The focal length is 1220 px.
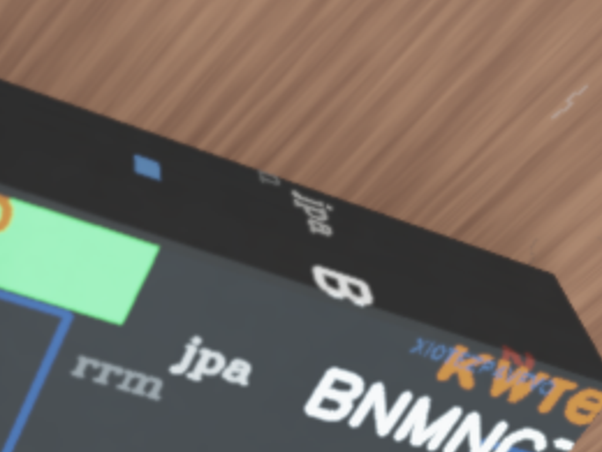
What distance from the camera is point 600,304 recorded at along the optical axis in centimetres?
16.7

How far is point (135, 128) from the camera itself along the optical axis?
142 millimetres

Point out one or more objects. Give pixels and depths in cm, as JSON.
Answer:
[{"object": "box", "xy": [70, 362], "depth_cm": 12.9}]

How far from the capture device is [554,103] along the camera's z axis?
15.0 cm

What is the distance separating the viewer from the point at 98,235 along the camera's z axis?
121 mm

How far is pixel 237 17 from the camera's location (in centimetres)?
13.9

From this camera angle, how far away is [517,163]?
15.4 cm

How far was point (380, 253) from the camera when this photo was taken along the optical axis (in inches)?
5.66
